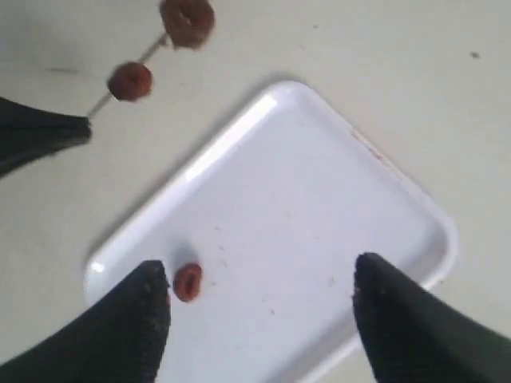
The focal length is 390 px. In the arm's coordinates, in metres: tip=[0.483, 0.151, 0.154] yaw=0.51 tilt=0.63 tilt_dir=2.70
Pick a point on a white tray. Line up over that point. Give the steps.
White tray: pixel (277, 205)
Where the gripper would land: (345, 257)
Error right in the image ~ -0.052 m
Error up in the image ~ 0.037 m
Image right, in the arm's axes = (cos(yaw), sin(yaw)) = (cos(0.51), sin(0.51)) = (0.873, 0.488)
Image up, in the arm's axes = (-sin(yaw), cos(yaw)) = (-0.488, 0.873)
Move = error right * image right + error up * image up = -0.052 * (0.873, 0.488) + 0.037 * (-0.488, 0.873) = (-0.063, 0.007) m
Target = tip + move = (0.483, 0.151) + (-0.063, 0.007) = (0.420, 0.158) m
Distance to move = sqrt((-0.063)**2 + 0.007**2) = 0.063 m
Lined up before moving (within 0.02 m)? 0.063 >= 0.02, so no
